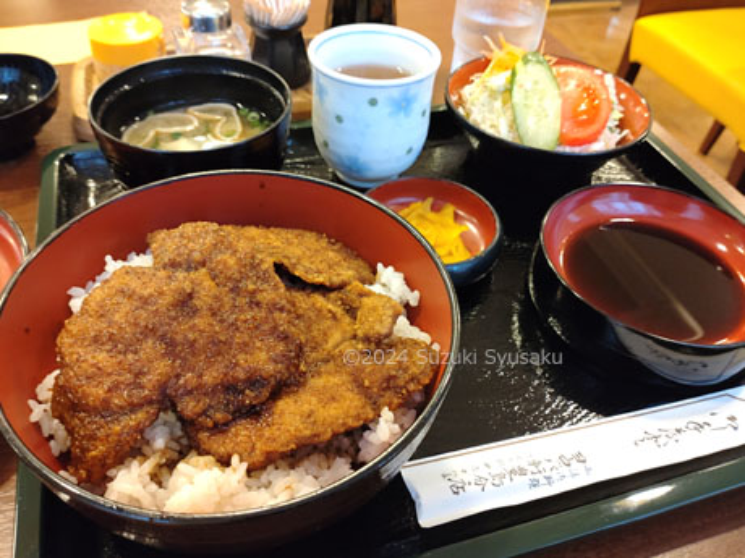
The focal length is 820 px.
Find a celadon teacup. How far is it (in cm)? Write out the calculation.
Pixel: (371, 104)
Opposite edges: (365, 186), (376, 25)
Size in the image = √((376 − 365)² + (186 − 25)²) = 161 px
Real size ≈ 8.6 cm
Depth = focal length × real size ÷ size in the image = 820 × 8.6 ÷ 161 = 43.8 cm
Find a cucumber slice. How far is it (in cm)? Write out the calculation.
Pixel: (536, 102)
Opposite edges: (528, 52), (543, 147)
Size in the image = √((543 − 528)² + (147 − 52)²) = 96 px
Real size ≈ 5.7 cm
Depth = focal length × real size ÷ size in the image = 820 × 5.7 ÷ 96 = 48.7 cm
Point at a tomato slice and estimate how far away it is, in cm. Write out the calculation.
Pixel: (582, 104)
Opposite edges: (578, 67), (585, 143)
Size in the image = √((585 − 578)² + (143 − 67)²) = 76 px
Real size ≈ 4.7 cm
Depth = focal length × real size ÷ size in the image = 820 × 4.7 ÷ 76 = 50.7 cm
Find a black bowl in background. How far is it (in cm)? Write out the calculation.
Pixel: (182, 94)
Opposite edges: (91, 122), (290, 107)
Size in the image = √((290 − 91)² + (122 − 107)²) = 200 px
Real size ≈ 10.5 cm
Depth = focal length × real size ÷ size in the image = 820 × 10.5 ÷ 200 = 43.0 cm
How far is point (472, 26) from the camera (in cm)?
58.2
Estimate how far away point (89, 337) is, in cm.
31.1
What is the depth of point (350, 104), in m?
0.420
